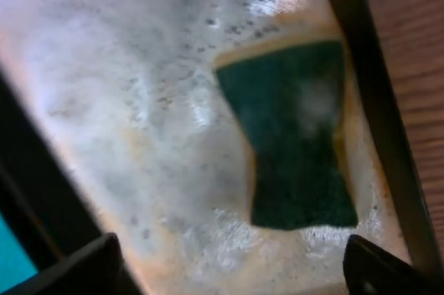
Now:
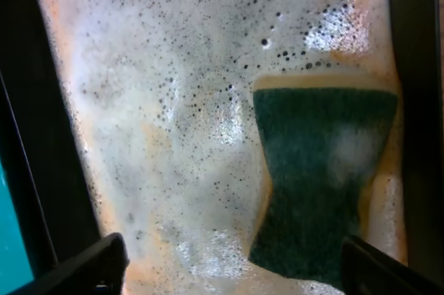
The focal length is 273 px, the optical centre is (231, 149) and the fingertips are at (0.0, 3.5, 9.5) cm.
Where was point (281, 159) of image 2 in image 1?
[256, 127]
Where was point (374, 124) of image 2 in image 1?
[327, 72]
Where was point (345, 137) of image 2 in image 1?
[305, 90]
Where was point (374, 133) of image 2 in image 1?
[329, 79]
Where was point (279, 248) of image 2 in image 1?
[274, 206]
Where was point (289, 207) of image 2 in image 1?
[274, 168]
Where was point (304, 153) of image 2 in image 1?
[274, 115]
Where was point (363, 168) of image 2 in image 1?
[329, 114]
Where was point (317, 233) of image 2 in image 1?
[304, 184]
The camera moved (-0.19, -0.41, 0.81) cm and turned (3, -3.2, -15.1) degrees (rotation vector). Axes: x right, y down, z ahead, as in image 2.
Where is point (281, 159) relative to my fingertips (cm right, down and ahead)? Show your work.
Match in image 1: (256, 127)
Lens distortion: small
Corrected for the turn = (256, 127) rotated by (-3, 3.2, 15.1) degrees = (274, 150)
Shift in y = 150 − 159 = -9 px, too small to triangulate
Estimated depth ≈ 11.5 cm
Right of the camera = (x − centre x) × depth ÷ focal length = (281 − 231) × 11.5 ÷ 273 = 2.1 cm
Down from the camera = (y − centre y) × depth ÷ focal length = (159 − 149) × 11.5 ÷ 273 = 0.4 cm
From the fingertips = (right, down, depth) − fingertips = (2.1, 0.4, 11.5) − (0.0, 3.5, 9.5) = (2.1, -3.1, 2.0) cm
Is that point where the fingertips would close? no
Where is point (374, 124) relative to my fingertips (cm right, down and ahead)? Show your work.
Match in image 1: (327, 72)
Lens distortion: small
Corrected for the turn = (327, 72) rotated by (-3, 3.2, 15.1) degrees = (358, 115)
Shift in x = 358 − 374 = -16 px
Pixels from centre = 358 − 231 = 127 px
Depth = (focal length × move right − pixels from centre × move ahead) ÷ shift = (273 × (-0.19) − 127 × 0.81) ÷ (-16) = (-51.87 − 102.87) ÷ (-16) = -154.74 ÷ (-16) = 9.7 cm
Right of the camera = (x − centre x) × depth ÷ focal length = (374 − 231) × 9.7 ÷ 273 = 5.1 cm
Down from the camera = (y − centre y) × depth ÷ focal length = (124 − 149) × 9.7 ÷ 273 = -0.9 cm
From the fingertips = (right, down, depth) − fingertips = (5.1, -0.9, 9.7) − (0.0, 3.5, 9.5) = (5.1, -4.4, 0.2) cm
Is that point where the fingertips would close? no
